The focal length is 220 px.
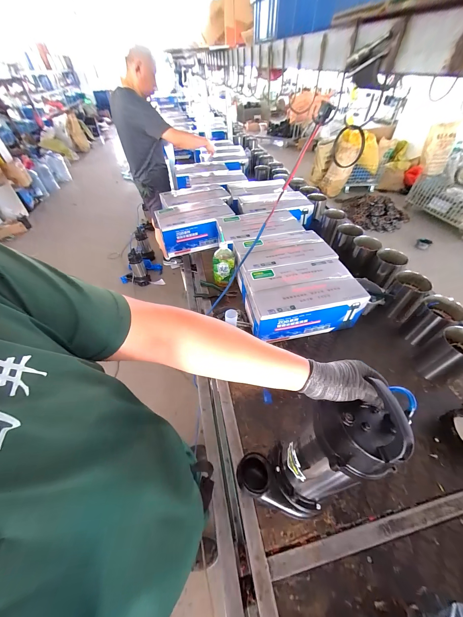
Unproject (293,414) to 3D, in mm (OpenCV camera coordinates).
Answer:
(191, 328, 691)

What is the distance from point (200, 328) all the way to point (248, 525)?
501 millimetres

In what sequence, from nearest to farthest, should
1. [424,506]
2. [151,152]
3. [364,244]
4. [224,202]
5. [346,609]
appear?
[346,609]
[424,506]
[364,244]
[224,202]
[151,152]

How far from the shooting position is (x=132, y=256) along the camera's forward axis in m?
2.078

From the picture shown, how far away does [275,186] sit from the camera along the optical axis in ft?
4.472

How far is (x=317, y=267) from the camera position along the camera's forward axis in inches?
34.53

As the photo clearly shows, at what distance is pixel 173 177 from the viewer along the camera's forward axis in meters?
1.805

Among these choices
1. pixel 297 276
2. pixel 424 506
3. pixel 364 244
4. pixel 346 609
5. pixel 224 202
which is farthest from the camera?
pixel 224 202

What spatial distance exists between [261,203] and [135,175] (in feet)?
4.242

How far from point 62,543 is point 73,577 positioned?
2.8cm

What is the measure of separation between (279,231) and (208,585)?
1.605 meters

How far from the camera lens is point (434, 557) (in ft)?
1.581

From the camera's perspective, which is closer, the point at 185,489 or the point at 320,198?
the point at 185,489

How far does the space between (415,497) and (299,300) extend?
582 mm

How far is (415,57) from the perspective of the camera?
0.955 feet

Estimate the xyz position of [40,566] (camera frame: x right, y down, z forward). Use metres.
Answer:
(-0.140, 0.189, 0.163)

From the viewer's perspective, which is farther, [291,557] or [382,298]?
[382,298]

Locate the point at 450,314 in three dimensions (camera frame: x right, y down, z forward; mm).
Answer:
(753, 20, 765)

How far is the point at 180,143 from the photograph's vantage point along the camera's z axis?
62.53 inches

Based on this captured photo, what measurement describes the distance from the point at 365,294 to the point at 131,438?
0.799 m

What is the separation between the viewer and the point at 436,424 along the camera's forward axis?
65.2 centimetres

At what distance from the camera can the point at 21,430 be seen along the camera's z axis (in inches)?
6.75

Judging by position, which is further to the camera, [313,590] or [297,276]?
[297,276]
